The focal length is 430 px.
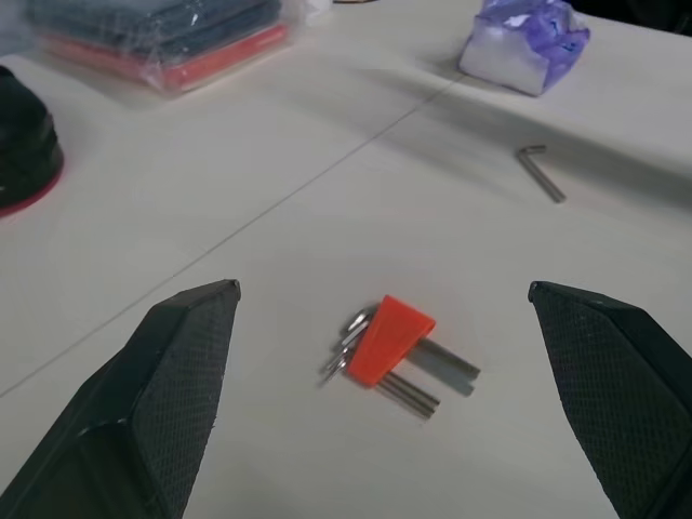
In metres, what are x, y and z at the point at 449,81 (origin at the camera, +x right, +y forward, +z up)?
(0.106, 0.440, 0.187)

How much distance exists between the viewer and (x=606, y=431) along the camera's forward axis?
0.242 ft

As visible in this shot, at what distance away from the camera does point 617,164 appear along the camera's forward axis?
341 mm

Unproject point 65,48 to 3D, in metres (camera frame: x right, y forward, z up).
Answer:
(-0.278, 0.416, 0.211)

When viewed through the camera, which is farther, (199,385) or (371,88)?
(371,88)

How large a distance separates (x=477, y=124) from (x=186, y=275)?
0.280 metres

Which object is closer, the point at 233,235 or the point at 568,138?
the point at 233,235

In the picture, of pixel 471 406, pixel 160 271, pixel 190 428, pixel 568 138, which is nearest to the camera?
pixel 190 428

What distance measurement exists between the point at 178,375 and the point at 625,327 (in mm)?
74

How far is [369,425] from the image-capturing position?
18.4 cm

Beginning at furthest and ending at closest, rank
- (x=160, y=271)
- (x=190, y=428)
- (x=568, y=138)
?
(x=568, y=138) > (x=160, y=271) > (x=190, y=428)

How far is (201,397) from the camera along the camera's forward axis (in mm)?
78

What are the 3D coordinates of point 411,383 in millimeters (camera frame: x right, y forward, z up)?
(30, 199, -57)

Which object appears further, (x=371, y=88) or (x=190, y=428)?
(x=371, y=88)

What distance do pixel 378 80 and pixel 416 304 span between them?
292 mm

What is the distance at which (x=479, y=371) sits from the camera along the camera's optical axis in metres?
0.203

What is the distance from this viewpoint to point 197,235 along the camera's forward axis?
0.872 feet

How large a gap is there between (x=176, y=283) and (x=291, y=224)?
0.260 feet

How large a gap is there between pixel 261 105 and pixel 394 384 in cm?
29.4

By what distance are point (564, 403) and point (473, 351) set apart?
0.412 feet

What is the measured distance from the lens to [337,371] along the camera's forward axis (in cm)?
20.2

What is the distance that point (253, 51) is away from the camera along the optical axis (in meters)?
0.447

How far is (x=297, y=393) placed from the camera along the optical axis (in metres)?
0.193
